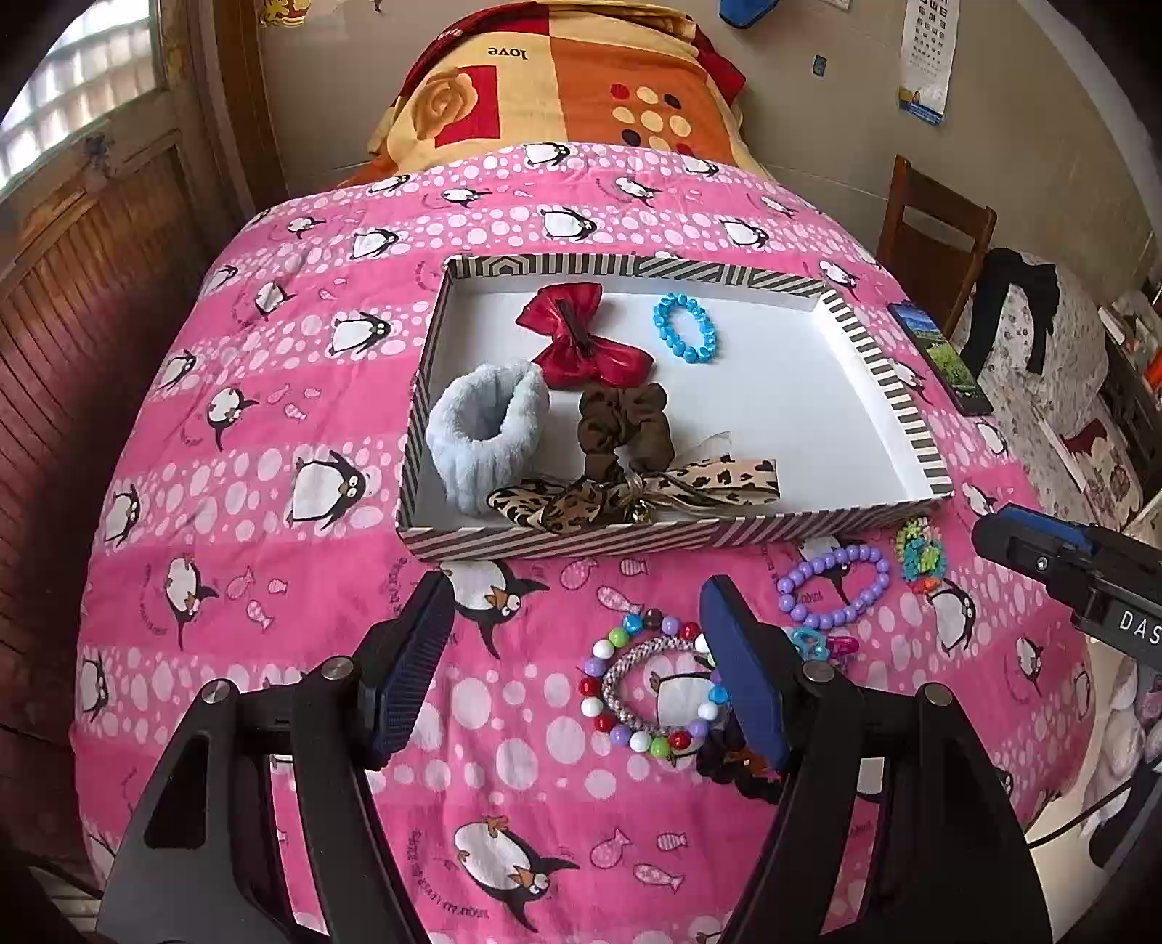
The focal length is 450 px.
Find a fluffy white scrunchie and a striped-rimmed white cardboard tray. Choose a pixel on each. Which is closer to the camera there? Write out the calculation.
Fluffy white scrunchie: at (502, 411), depth ≈ 23.2 cm
Striped-rimmed white cardboard tray: at (437, 542), depth ≈ 19.6 cm
Depths: 19.6 < 23.2
Answer: striped-rimmed white cardboard tray
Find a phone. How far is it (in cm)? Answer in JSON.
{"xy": [913, 319], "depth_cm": 38.8}
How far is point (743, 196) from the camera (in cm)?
45.1
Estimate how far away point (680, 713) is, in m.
0.185
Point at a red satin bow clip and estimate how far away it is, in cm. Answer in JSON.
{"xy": [579, 359], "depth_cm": 28.1}
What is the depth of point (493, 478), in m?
0.200
